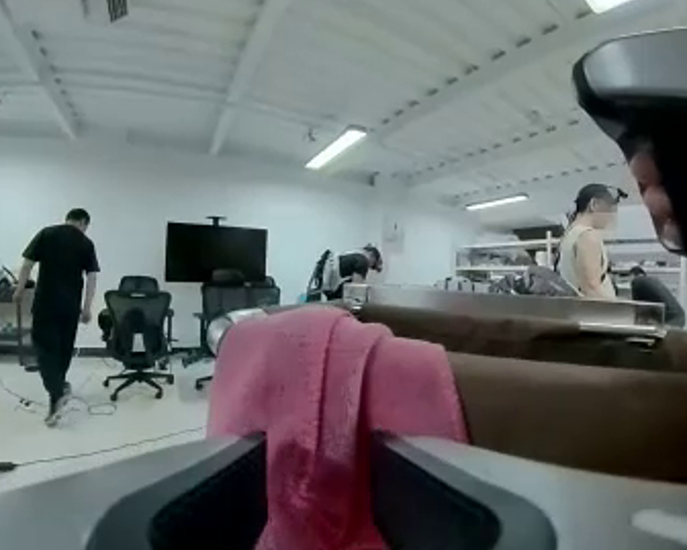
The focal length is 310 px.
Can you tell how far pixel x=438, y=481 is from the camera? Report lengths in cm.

The camera sees pixel x=438, y=481 at a depth of 7.2cm.

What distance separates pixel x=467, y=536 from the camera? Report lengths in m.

The distance from the camera to pixel x=467, y=536 is 0.059m.

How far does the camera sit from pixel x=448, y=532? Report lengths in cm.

Looking through the camera, pixel x=448, y=532 is about 6.6cm away.

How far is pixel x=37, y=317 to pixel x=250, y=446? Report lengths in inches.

As the crow flies, pixel x=37, y=317 to pixel x=250, y=446 is 92.4in.

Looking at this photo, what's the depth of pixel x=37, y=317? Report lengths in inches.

Pixel x=37, y=317 appears at a camera distance of 56.5in.

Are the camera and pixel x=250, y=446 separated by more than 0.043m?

yes

